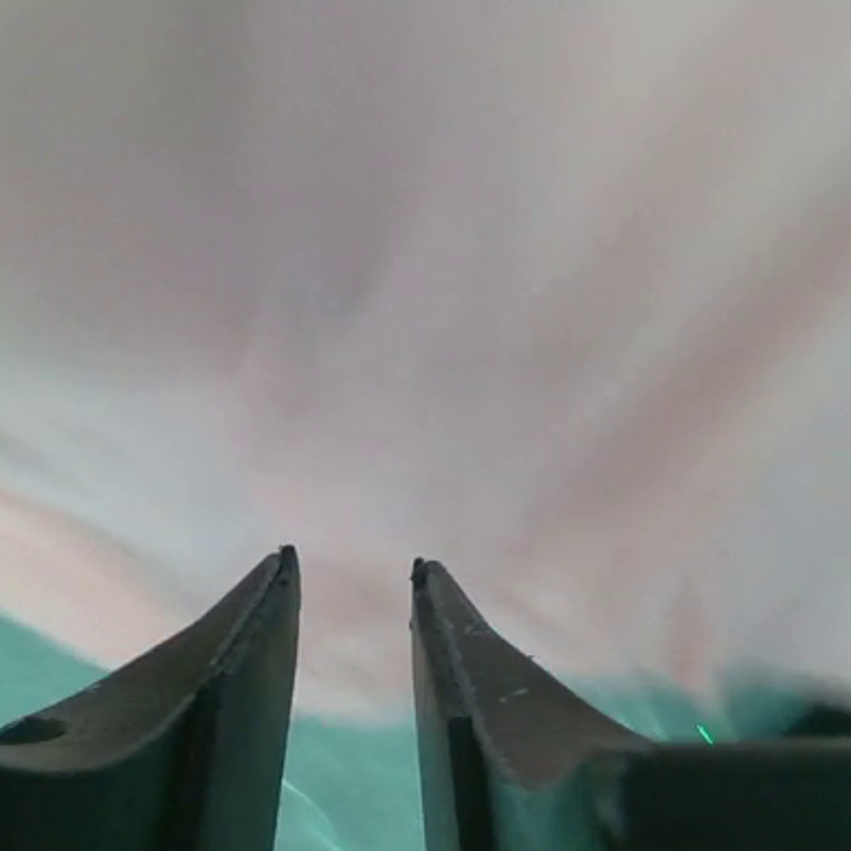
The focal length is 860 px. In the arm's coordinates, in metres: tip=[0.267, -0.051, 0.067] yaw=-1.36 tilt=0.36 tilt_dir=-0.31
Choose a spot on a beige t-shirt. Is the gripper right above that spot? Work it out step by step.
Beige t-shirt: at (643, 282)
Going straight down, the gripper lands at: (316, 407)
Gap right in the image ≈ 0.077 m
Gap up in the image ≈ 0.025 m
Image right, in the arm's axes = (cos(yaw), sin(yaw)) = (cos(-1.36), sin(-1.36)) = (0.209, -0.978)
Image up, in the arm's axes = (-sin(yaw), cos(yaw)) = (0.978, 0.209)
Move = gap right · image right + gap up · image up = 0.077 · (0.209, -0.978) + 0.025 · (0.978, 0.209) = (0.041, -0.070) m
Target = tip + move = (0.267, -0.051) + (0.041, -0.070) = (0.308, -0.121) m
Distance to move = √(0.041² + (-0.070)²) = 0.081 m
Lined up (within 0.02 m)? 0.081 ≥ 0.02, so no
